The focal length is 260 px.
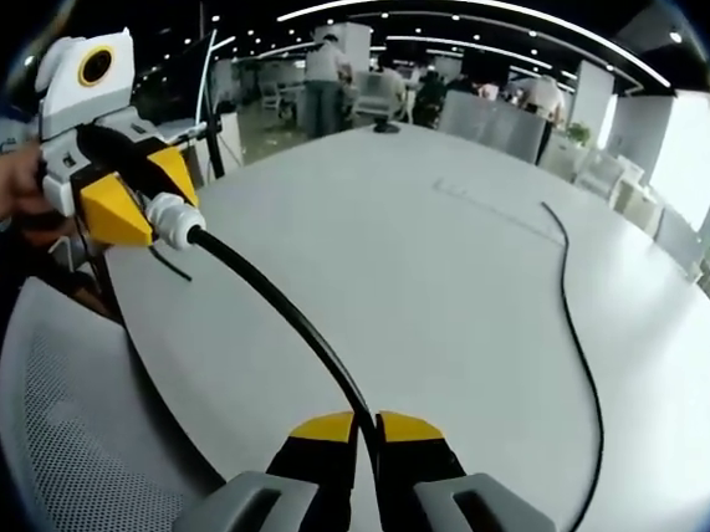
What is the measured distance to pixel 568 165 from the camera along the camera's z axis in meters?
2.029

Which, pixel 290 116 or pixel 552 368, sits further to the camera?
pixel 290 116

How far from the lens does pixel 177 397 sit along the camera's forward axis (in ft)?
0.616

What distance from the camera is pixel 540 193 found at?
579 mm

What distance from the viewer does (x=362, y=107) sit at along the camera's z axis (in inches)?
102.41

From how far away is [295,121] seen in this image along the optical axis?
12.175ft

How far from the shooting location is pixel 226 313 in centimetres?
26.8

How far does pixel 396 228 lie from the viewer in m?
0.396

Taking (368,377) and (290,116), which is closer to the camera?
(368,377)

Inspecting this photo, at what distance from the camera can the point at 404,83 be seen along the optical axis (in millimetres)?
2526

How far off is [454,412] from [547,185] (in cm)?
80.0

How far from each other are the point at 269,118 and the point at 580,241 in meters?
4.705

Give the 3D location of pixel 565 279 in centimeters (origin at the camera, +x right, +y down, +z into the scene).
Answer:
(33.6, 1.4, 32.3)

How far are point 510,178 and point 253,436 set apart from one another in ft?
2.629

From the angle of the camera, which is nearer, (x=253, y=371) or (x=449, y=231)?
(x=253, y=371)

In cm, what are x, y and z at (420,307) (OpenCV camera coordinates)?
(7.2, 4.5, 28.0)

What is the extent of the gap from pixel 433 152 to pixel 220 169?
64.6 centimetres
